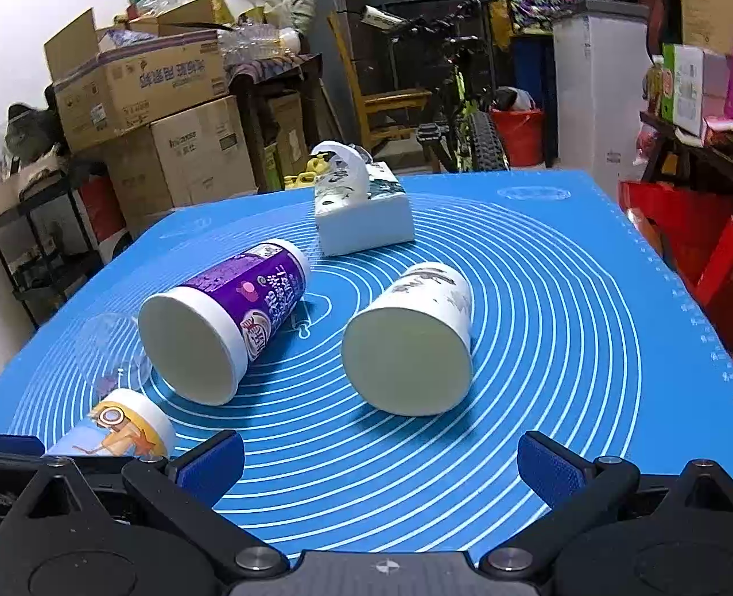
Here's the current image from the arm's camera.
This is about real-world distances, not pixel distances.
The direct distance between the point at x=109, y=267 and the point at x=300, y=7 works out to 65 inches.
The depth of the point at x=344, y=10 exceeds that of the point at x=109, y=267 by 60 inches.
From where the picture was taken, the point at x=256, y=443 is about 9 inches away.
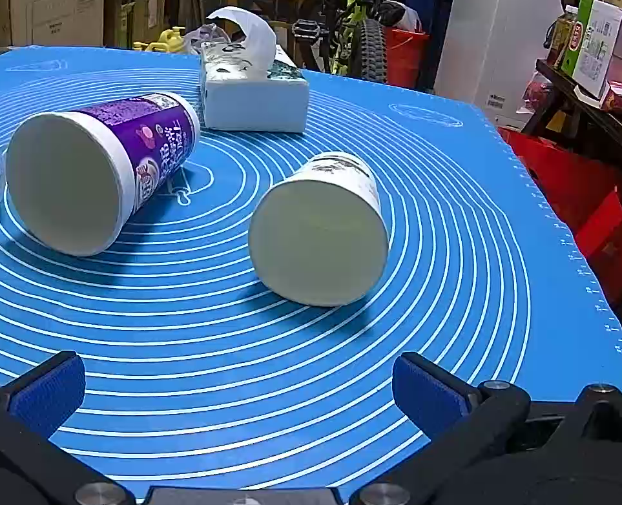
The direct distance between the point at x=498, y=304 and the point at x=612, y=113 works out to 31 inches.
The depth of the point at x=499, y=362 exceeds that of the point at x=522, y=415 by 6 inches.
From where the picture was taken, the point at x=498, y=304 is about 11 inches away.
